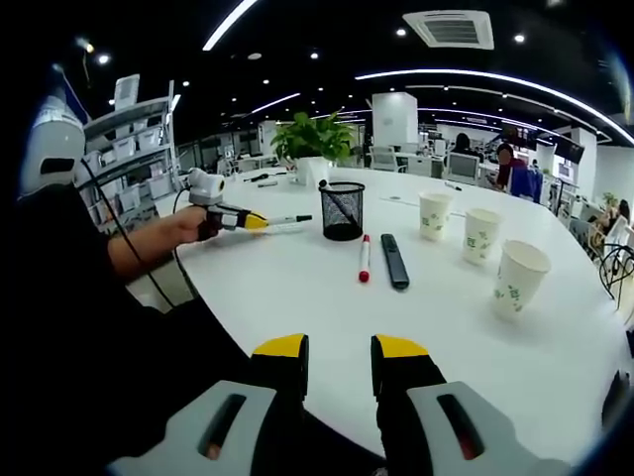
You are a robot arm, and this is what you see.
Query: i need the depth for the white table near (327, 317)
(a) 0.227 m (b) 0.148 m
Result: a
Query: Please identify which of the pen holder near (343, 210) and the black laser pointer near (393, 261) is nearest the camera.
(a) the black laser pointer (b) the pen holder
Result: a
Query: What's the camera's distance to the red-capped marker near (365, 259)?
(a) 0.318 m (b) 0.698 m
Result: a
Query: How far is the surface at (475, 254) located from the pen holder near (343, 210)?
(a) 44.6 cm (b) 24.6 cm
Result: b
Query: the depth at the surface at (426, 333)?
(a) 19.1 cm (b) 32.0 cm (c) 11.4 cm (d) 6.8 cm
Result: a
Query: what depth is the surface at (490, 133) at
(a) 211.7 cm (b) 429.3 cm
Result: b
